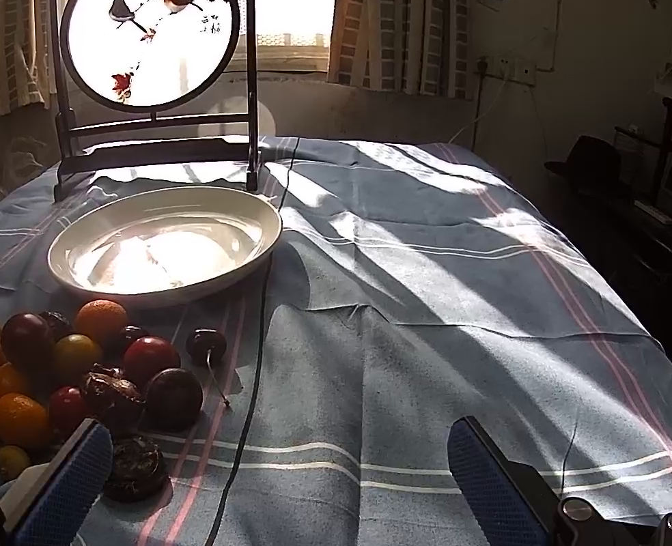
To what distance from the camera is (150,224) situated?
1.594 feet

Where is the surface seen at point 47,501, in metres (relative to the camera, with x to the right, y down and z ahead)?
(-0.059, 0.047, 0.062)

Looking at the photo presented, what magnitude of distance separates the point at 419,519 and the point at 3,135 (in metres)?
1.74

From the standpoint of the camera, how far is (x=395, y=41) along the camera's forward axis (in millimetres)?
1065

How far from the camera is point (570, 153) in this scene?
1223 millimetres

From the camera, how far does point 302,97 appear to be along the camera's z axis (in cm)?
128.5

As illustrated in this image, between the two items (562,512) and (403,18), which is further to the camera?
(403,18)

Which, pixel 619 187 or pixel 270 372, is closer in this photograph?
pixel 270 372

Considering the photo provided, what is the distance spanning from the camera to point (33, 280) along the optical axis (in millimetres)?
357

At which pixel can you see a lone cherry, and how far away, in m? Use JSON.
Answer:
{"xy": [206, 344], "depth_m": 0.290}

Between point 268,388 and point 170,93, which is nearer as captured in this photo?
point 268,388

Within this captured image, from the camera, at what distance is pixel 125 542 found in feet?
0.52

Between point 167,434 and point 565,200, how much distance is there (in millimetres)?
1420

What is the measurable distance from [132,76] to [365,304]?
55.6 centimetres

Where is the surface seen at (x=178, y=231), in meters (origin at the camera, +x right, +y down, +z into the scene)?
(-0.185, -0.052, 0.473)

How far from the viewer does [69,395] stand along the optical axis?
21.8cm

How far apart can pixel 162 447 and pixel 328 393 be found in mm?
111

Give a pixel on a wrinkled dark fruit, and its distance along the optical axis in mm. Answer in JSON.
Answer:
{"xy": [135, 468], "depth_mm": 192}

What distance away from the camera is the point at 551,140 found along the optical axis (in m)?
1.34

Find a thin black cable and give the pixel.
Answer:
(256,386)
